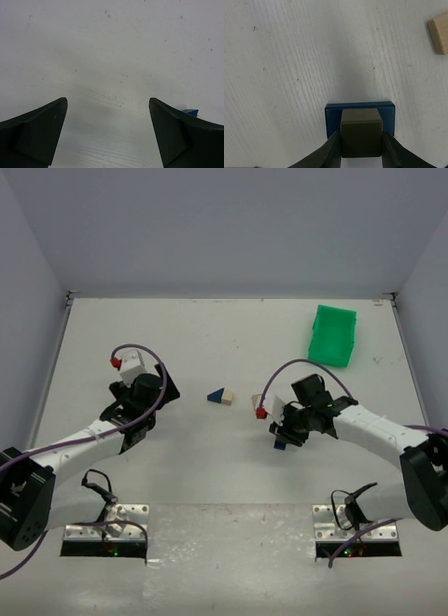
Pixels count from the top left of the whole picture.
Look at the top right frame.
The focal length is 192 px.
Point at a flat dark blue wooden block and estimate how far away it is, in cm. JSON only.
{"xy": [360, 105], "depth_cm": 16.2}
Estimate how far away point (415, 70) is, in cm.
16.5
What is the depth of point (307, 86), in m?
0.161
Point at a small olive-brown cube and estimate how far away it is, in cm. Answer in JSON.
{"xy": [361, 129], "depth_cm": 13.1}
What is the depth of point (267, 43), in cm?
15.0
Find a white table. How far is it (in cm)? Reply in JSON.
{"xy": [278, 47], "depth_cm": 15.1}
